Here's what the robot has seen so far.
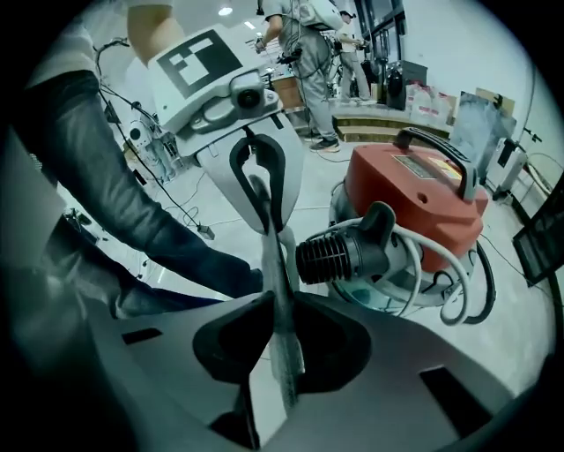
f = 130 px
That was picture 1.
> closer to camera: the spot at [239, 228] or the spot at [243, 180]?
the spot at [243, 180]
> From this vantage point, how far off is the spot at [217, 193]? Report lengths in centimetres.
110.9 cm
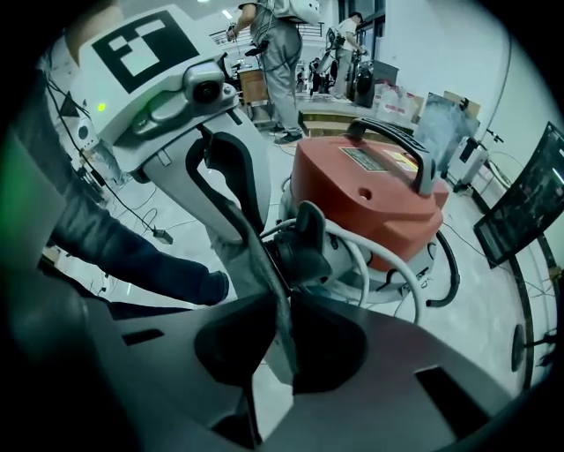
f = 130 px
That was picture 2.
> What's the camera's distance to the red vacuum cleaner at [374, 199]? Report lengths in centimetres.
9.8 cm
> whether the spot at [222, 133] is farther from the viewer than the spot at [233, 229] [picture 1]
no
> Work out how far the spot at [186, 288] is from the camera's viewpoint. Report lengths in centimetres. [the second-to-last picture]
63.3 cm
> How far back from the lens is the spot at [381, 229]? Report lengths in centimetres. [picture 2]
10.0 cm
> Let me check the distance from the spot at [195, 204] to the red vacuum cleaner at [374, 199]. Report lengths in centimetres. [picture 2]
14.1 cm
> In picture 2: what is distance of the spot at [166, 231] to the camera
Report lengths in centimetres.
69.6 cm
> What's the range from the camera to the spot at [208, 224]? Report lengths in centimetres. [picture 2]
9.4 cm
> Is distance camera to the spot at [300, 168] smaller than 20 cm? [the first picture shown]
yes
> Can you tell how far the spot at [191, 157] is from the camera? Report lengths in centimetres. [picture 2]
8.1 cm
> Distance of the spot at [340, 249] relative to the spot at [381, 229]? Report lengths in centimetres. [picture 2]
4.0 cm
